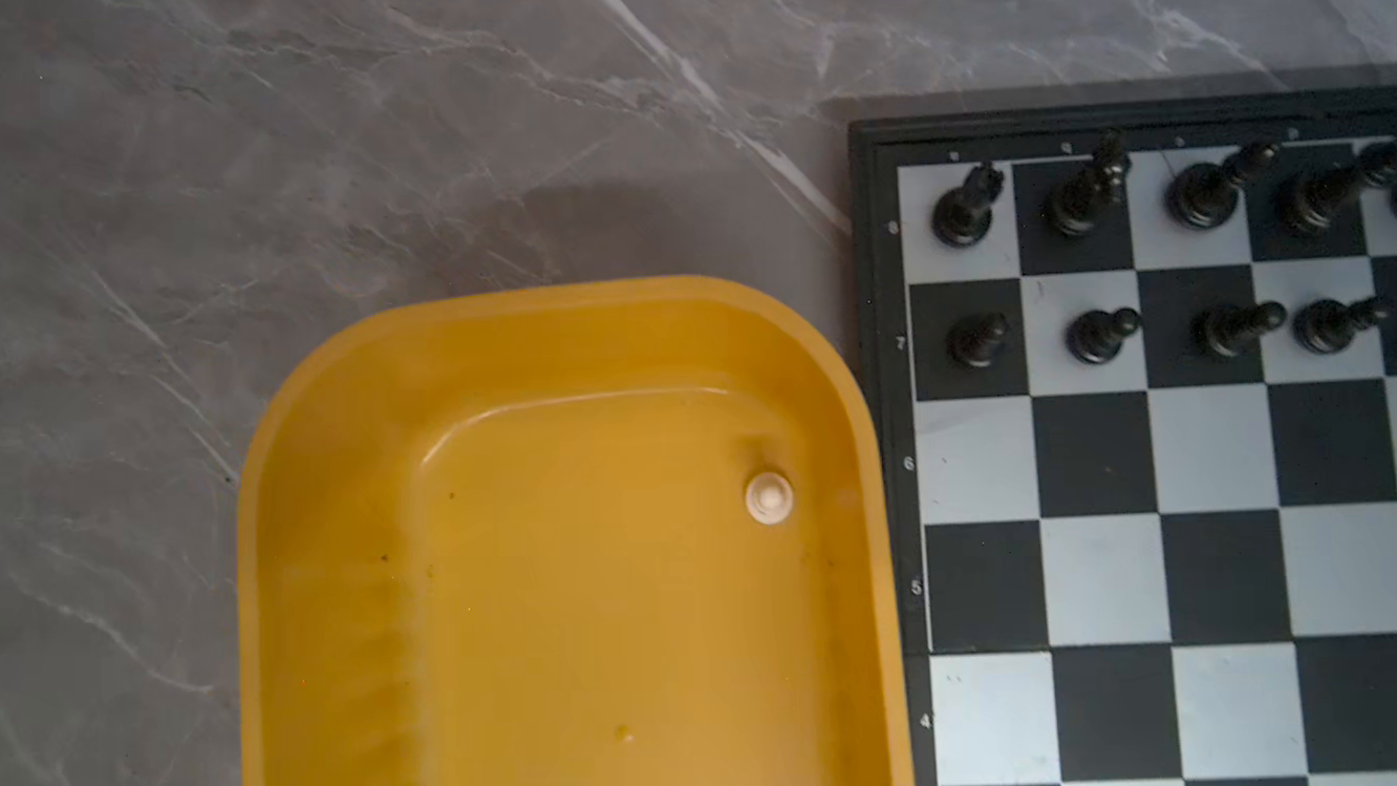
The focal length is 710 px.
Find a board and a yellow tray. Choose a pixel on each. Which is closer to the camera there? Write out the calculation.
Board: pixel (1345, 580), depth ~ 20.9 cm
Yellow tray: pixel (254, 580), depth ~ 17.7 cm
Comparison: 17.7 < 20.9
Answer: yellow tray
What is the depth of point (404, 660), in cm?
23.0
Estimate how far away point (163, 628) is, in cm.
24.4
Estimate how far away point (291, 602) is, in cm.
18.7
